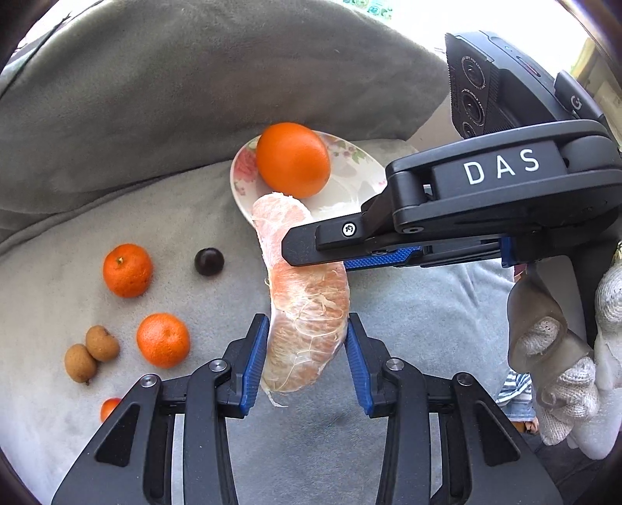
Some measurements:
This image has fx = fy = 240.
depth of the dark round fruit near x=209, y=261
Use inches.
about 6.0 inches
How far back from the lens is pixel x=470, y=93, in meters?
about 0.066 meters
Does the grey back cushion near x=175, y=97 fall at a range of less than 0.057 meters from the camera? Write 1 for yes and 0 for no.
0
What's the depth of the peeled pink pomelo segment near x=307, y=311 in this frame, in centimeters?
about 10.2 centimeters
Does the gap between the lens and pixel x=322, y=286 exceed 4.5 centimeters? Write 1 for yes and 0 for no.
1
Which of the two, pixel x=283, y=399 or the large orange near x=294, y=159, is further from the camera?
the large orange near x=294, y=159
